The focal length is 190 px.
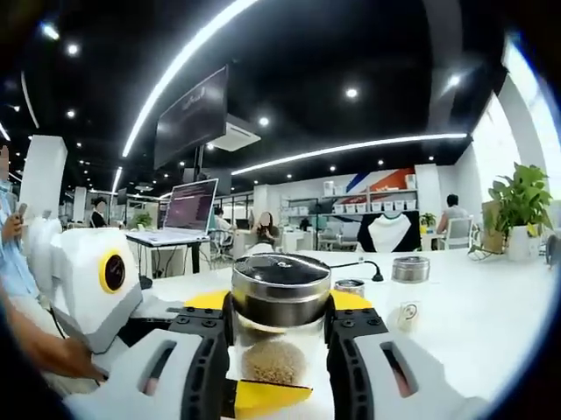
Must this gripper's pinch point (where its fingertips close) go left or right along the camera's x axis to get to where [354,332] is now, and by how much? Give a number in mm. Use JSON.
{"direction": "right", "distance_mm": 21}

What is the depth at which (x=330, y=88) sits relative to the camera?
229.6 cm

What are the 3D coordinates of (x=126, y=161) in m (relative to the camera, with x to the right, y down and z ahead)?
(-4.362, -1.395, 3.837)

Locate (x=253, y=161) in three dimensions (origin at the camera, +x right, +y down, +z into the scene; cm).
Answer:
(-70.5, -136.7, 505.2)

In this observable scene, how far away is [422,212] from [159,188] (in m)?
7.828

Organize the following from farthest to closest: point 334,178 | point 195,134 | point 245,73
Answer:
point 334,178
point 245,73
point 195,134

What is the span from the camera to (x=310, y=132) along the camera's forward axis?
3.632 m

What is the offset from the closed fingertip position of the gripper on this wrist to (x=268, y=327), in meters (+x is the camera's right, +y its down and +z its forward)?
(-0.017, 0.005, -0.047)

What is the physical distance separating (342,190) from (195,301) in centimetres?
557.5

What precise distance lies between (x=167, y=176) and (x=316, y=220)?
4.441 meters

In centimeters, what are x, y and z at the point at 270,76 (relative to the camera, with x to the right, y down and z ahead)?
(-11.8, -186.6, 209.4)

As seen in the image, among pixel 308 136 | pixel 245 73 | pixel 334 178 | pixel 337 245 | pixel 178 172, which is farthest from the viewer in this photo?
pixel 334 178

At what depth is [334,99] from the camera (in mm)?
2535

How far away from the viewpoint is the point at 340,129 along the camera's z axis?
340.5cm

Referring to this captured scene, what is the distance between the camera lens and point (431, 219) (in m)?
2.220

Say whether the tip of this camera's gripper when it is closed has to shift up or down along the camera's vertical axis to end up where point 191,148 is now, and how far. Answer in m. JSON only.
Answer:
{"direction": "up", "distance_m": 0.317}

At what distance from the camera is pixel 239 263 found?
0.102 metres

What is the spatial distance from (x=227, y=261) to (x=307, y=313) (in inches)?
166.77

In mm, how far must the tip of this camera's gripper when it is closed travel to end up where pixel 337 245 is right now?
4322

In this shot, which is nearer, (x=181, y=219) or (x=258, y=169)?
(x=181, y=219)

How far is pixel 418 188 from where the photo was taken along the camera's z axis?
150.72 inches

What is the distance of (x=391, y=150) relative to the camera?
4.058 meters

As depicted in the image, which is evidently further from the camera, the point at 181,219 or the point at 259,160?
the point at 259,160

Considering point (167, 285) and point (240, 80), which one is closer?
point (167, 285)

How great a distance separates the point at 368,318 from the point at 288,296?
0.041m

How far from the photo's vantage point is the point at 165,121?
81.2 cm

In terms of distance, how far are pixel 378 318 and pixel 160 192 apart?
6.750m
